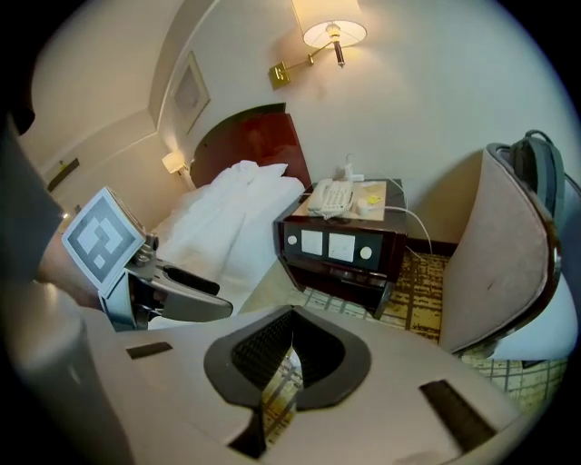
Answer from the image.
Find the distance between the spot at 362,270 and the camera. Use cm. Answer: about 42.0 cm
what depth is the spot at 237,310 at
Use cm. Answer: about 53.2 cm
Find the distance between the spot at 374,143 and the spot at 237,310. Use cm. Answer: about 100.6 cm
